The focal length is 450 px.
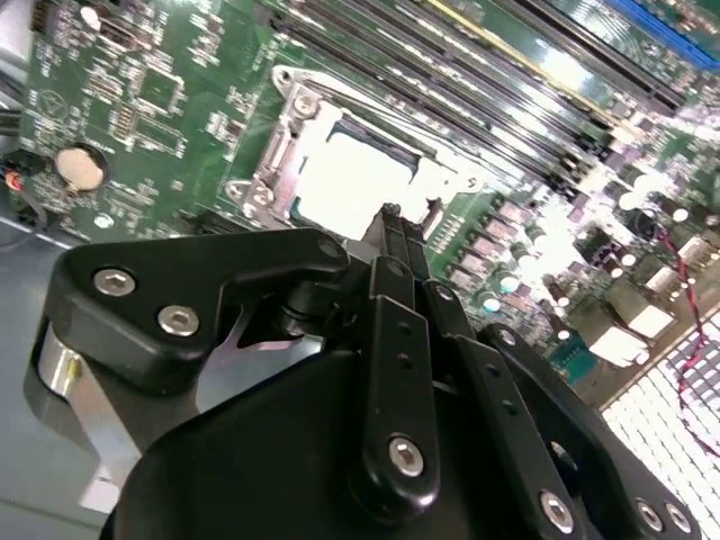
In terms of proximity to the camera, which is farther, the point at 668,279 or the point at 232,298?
the point at 668,279

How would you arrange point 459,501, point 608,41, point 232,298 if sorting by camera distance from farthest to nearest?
1. point 608,41
2. point 232,298
3. point 459,501

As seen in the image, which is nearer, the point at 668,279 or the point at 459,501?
the point at 459,501

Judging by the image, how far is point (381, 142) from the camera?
192mm

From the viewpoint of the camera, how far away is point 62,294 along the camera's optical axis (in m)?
0.07

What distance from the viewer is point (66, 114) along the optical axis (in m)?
0.19

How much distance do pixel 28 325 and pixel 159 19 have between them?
132 mm

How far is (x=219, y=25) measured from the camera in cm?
17.4

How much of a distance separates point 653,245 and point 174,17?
0.785 ft

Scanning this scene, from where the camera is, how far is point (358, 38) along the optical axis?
0.17m

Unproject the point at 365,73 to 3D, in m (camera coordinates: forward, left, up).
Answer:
(0.181, -0.003, 0.079)

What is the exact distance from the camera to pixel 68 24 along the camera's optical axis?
0.576 feet

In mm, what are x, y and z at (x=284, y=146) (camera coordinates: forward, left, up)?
(193, 32, 52)

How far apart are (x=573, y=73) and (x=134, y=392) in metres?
0.19

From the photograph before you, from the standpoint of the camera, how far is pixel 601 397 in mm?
230

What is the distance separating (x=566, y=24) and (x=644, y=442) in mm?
181

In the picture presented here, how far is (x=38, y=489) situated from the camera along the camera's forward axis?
135 mm

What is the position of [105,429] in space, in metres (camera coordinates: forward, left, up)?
(0.067, 0.039, -0.025)

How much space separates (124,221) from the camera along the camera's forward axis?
0.22 metres

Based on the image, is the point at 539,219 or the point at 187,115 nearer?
the point at 187,115

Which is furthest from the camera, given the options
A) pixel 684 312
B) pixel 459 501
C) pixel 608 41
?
pixel 684 312

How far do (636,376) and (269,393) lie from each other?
0.695 ft

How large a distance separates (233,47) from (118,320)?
149mm
